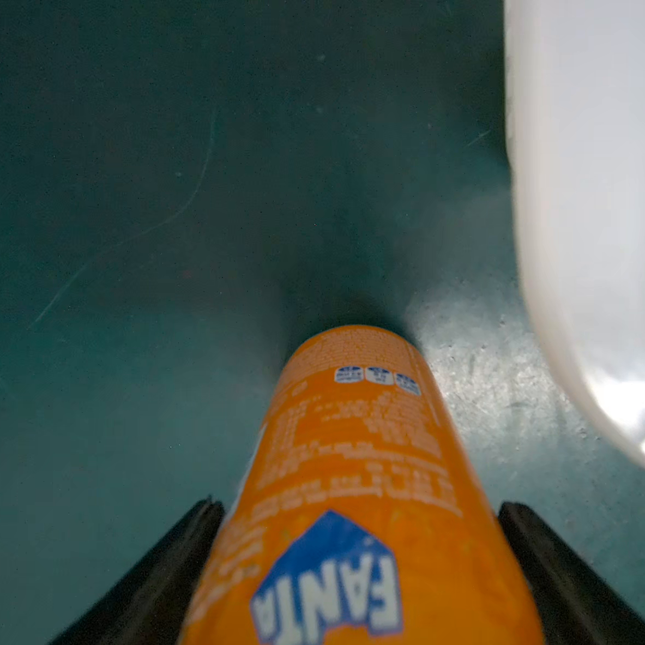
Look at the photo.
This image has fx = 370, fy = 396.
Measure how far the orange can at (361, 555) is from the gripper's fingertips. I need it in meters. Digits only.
0.043

